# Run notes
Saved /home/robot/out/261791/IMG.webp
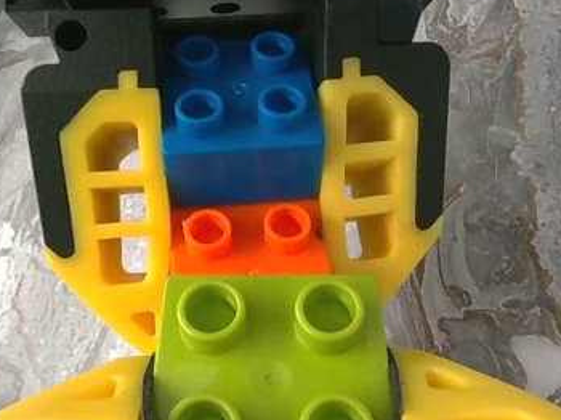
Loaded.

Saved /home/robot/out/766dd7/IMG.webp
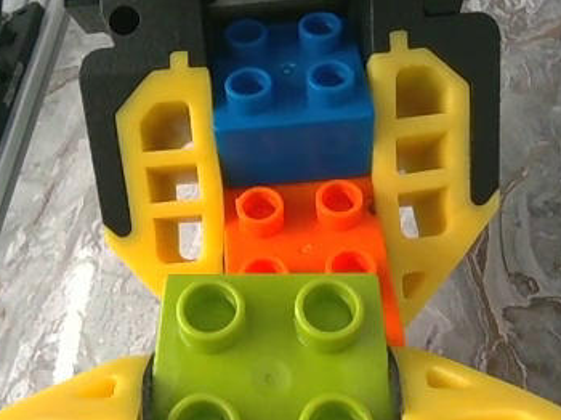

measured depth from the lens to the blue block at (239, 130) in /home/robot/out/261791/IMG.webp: 12.2cm.
